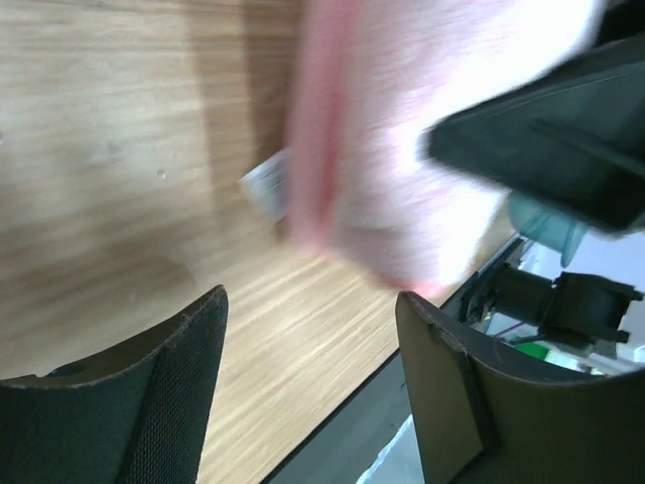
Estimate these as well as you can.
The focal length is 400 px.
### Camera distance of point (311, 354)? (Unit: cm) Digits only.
23.7

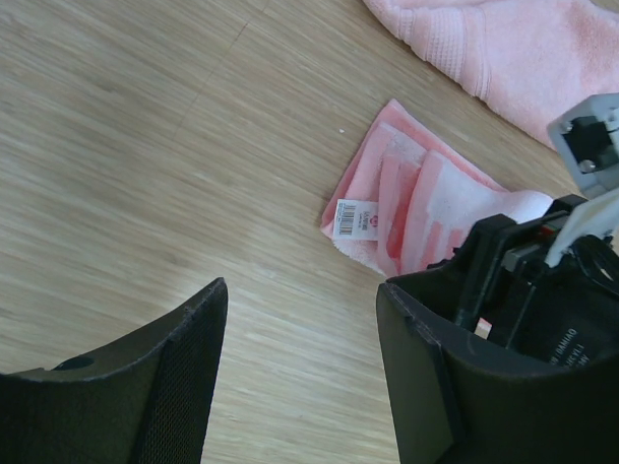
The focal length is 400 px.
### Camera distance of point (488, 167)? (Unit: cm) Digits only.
37.1

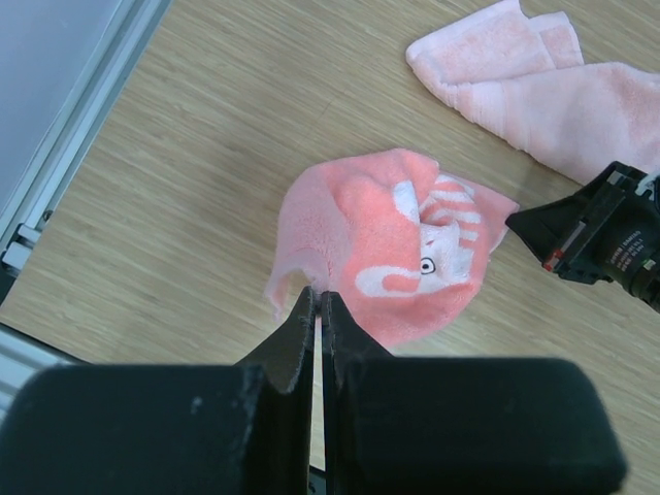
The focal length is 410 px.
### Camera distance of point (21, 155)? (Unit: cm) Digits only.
37.7

